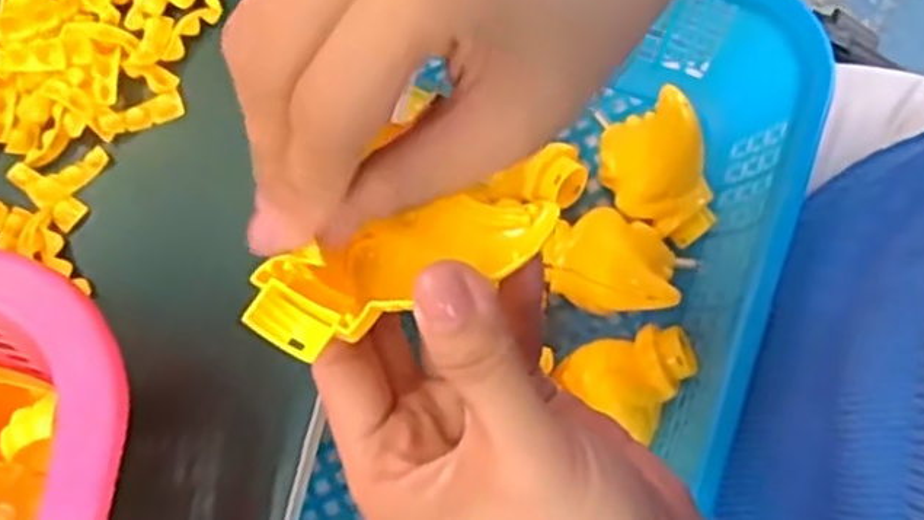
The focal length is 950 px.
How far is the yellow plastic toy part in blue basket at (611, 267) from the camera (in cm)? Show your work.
Edges: (543, 260), (675, 260)
Physical size ≈ 6.0 cm
Size in pixels = 675 - 543 = 132 px
Distance = focal length * physical size / size in pixels = 950 * 6.0 / 132 = 43.2 cm
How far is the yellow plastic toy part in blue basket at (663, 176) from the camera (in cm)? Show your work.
Edges: (676, 86), (676, 246)
Physical size ≈ 7.3 cm
Size in pixels = 246 - 86 = 160 px
Distance = focal length * physical size / size in pixels = 950 * 7.3 / 160 = 43.3 cm
